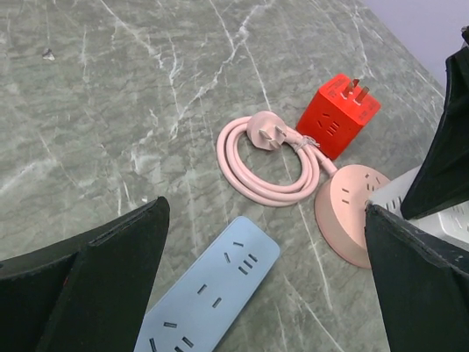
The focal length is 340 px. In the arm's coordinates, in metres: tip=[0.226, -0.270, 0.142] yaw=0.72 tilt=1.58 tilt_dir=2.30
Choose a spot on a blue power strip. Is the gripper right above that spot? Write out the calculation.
Blue power strip: at (206, 307)
Where the gripper would land: (200, 286)
Gap right in the image ~ 0.006 m
Gap up in the image ~ -0.012 m
Image right, in the arm's axes = (cos(yaw), sin(yaw)) = (cos(0.72), sin(0.72)) = (0.752, 0.659)
Image up, in the arm's axes = (-sin(yaw), cos(yaw)) = (-0.659, 0.752)
Move = gap right * image right + gap up * image up = 0.006 * (0.752, 0.659) + (-0.012) * (-0.659, 0.752) = (0.012, -0.005) m
Goal = tip + move = (0.226, -0.270) + (0.012, -0.005) = (0.238, -0.275) m
Length of the move = sqrt(0.012**2 + (-0.005)**2) = 0.013 m
Lined up (within 0.02 m)? 0.013 < 0.02, so yes
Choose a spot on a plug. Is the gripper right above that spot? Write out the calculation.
Plug: at (337, 117)
Where the gripper would land: (200, 286)
Gap right in the image ~ 0.102 m
Gap up in the image ~ 0.182 m
Image right, in the arm's axes = (cos(yaw), sin(yaw)) = (cos(0.72), sin(0.72)) = (0.752, 0.659)
Image up, in the arm's axes = (-sin(yaw), cos(yaw)) = (-0.659, 0.752)
Move = gap right * image right + gap up * image up = 0.102 * (0.752, 0.659) + 0.182 * (-0.659, 0.752) = (-0.043, 0.204) m
Goal = tip + move = (0.226, -0.270) + (-0.043, 0.204) = (0.183, -0.066) m
Length of the move = sqrt((-0.043)**2 + 0.204**2) = 0.208 m
Lined up (within 0.02 m)? 0.208 >= 0.02, so no
